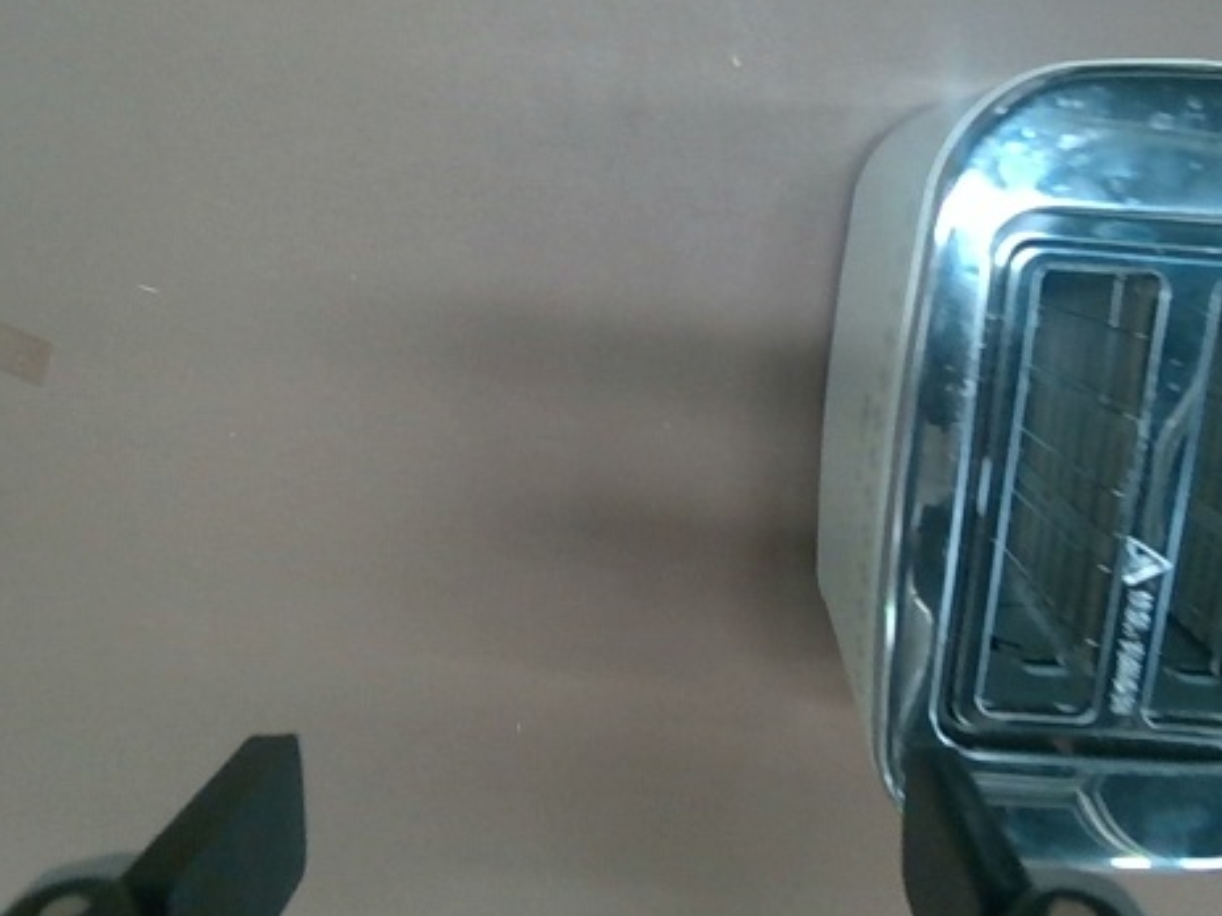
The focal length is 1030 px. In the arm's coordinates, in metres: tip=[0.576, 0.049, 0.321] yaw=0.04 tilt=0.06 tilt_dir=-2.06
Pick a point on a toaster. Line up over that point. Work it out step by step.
Toaster: pixel (1162, 458)
Going straight down, the gripper lands at: (671, 406)
Error right in the image ~ 0.150 m
Error up in the image ~ 0.017 m (measured in the arm's xy plane; from this camera angle, the point appears below the landing spot)
Image right, in the arm's axes = (cos(yaw), sin(yaw)) = (cos(0.04), sin(0.04)) = (0.999, 0.040)
Image up, in the arm's axes = (-sin(yaw), cos(yaw)) = (-0.040, 0.999)
Move = error right * image right + error up * image up = 0.150 * (0.999, 0.040) + 0.017 * (-0.040, 0.999) = (0.149, 0.023) m
Goal = tip + move = (0.576, 0.049) + (0.149, 0.023) = (0.725, 0.072) m
Length of the move = sqrt(0.149**2 + 0.023**2) = 0.151 m
Lined up before the move (within 0.02 m)? 0.151 >= 0.02, so no
